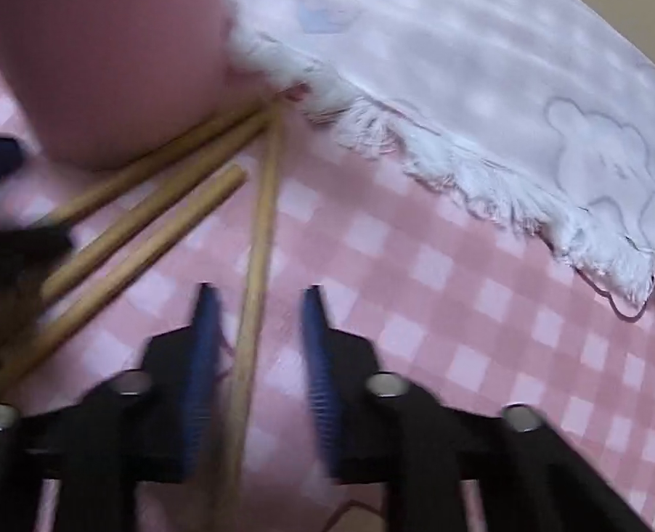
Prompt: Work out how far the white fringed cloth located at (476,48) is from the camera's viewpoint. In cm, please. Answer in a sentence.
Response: From the viewpoint of this photo, the white fringed cloth located at (476,48) is 17.7 centimeters away.

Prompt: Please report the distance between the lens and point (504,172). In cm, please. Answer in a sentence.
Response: The camera sees point (504,172) at a depth of 15.3 centimeters.

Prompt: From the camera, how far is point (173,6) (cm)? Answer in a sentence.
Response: The range from the camera to point (173,6) is 9.2 centimeters.

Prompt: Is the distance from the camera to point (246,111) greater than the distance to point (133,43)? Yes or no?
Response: yes

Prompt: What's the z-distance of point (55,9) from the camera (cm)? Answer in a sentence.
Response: The distance between the lens and point (55,9) is 7.2 centimeters.

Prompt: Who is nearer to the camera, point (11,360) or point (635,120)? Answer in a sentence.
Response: From the camera's viewpoint, the closer of point (11,360) and point (635,120) is point (11,360).

